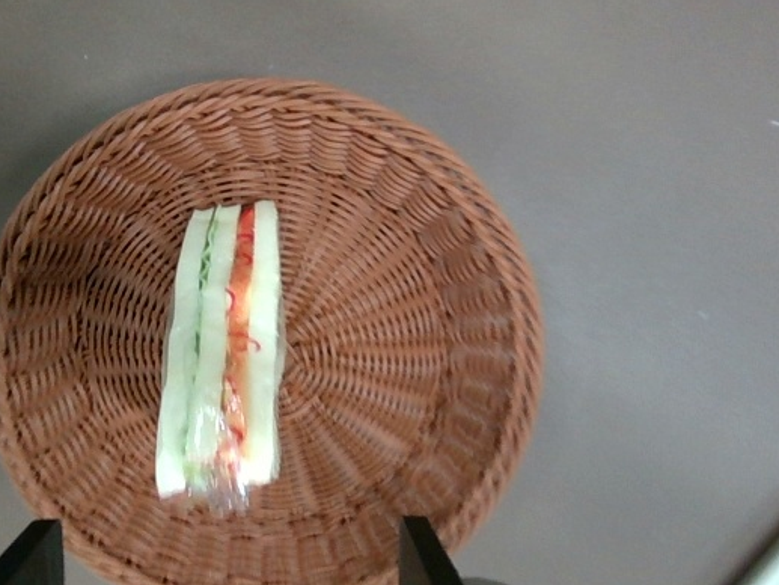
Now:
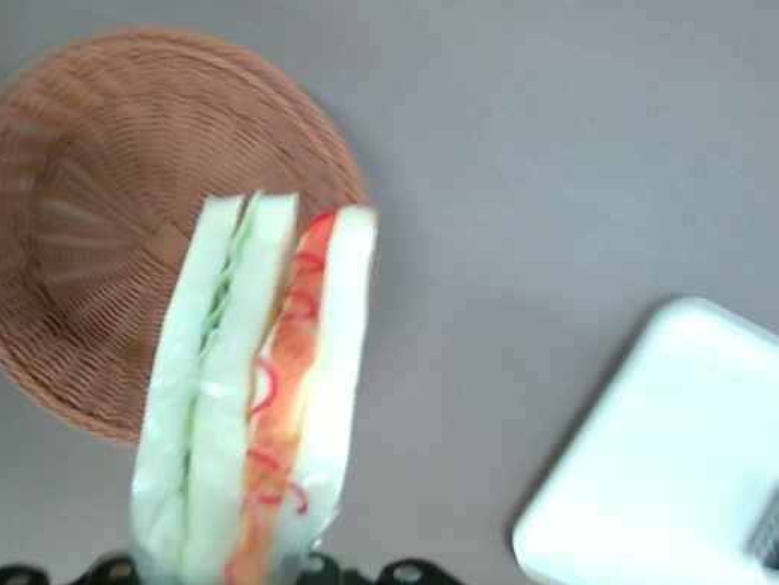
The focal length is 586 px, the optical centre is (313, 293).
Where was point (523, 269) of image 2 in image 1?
[673, 434]
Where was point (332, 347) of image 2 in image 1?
moved
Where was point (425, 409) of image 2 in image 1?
[529, 584]
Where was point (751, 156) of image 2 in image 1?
out of view
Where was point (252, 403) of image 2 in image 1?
moved
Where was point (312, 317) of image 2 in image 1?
moved
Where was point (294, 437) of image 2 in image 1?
moved
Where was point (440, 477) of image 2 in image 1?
out of view
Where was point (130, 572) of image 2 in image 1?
on the gripper
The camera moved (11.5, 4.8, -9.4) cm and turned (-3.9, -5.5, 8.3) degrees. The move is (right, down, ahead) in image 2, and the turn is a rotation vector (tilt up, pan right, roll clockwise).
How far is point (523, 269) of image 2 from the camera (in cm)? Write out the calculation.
Match in image 1: (673, 434)
Lens distortion: small
With the camera's turn undone = (673, 434) rotated by (3.9, 5.5, -8.3) degrees = (766, 340)
Shift in x = 766 − 523 = 243 px
Pixels from centre = 766 − 313 = 453 px
Depth = (focal length × move right − pixels from centre × move ahead) ÷ shift = (586 × 11.5 − 453 × (-9.4)) ÷ 243 = (6739 − (-4258.2)) ÷ 243 = 10997.2 ÷ 243 = 45.3 cm
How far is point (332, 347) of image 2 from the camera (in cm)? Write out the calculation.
Match in image 1: it moved, so can't triangulate
Depth ≈ 12.4 cm
